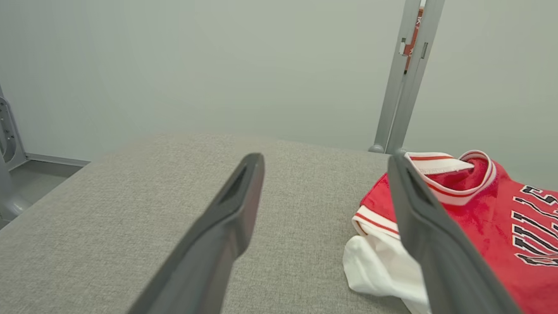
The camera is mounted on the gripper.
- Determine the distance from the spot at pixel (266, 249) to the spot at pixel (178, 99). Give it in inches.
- Approximately 24.2 in
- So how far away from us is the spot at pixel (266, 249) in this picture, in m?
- Approximately 0.275 m
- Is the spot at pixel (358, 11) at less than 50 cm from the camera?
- No
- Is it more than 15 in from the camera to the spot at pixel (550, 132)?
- Yes
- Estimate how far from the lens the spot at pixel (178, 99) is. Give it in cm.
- Approximately 79.7 cm
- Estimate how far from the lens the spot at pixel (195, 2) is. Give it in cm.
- Approximately 68.2 cm
